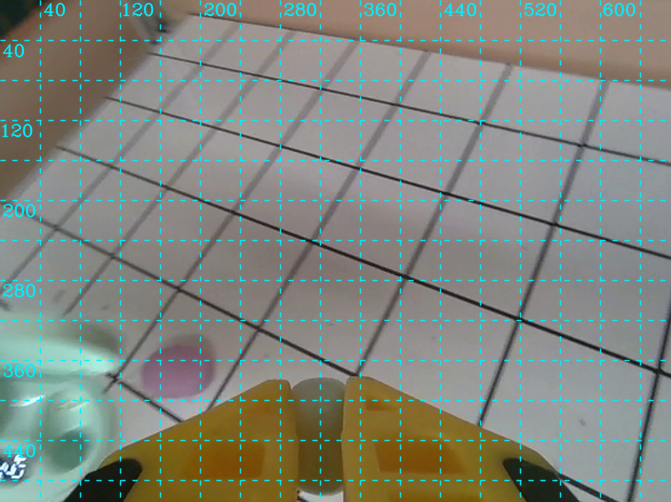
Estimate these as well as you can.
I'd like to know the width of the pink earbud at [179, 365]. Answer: 1.9 inches
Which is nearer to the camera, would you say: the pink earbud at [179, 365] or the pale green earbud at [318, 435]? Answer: The pale green earbud
